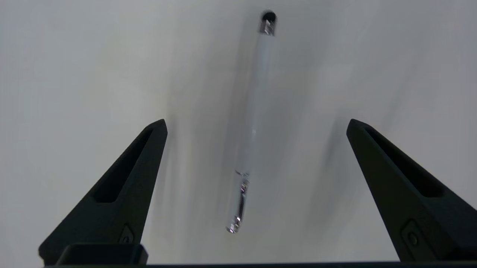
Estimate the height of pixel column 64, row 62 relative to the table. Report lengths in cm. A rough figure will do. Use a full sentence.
Pixel column 64, row 62 is 0 cm above the table.
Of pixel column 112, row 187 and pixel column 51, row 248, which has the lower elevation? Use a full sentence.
Of pixel column 112, row 187 and pixel column 51, row 248, pixel column 112, row 187 is lower.
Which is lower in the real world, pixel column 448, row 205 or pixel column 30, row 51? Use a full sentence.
The one that's lower is pixel column 30, row 51.
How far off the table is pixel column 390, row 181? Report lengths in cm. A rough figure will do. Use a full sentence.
Pixel column 390, row 181 is 7 cm above the table.
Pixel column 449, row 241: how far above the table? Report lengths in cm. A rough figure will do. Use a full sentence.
Measured up from the table, pixel column 449, row 241 is at 9 cm.
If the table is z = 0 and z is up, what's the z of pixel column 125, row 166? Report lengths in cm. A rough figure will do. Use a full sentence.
Relative to the table, the height of pixel column 125, row 166 is 6 cm.
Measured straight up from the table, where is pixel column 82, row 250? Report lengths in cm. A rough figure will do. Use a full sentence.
Measured up from the table, pixel column 82, row 250 is at 10 cm.
